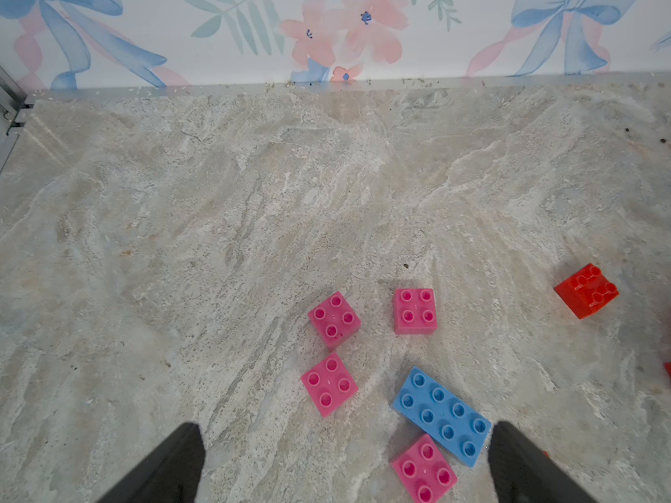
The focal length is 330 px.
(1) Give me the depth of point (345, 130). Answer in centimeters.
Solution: 38.0 centimeters
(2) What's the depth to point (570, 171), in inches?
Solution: 13.7 inches
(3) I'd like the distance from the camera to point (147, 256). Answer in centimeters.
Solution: 31.5 centimeters
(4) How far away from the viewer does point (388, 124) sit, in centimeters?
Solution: 38.3 centimeters
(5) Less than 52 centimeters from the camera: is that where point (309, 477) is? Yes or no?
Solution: yes
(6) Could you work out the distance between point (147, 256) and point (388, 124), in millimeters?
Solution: 287 millimeters
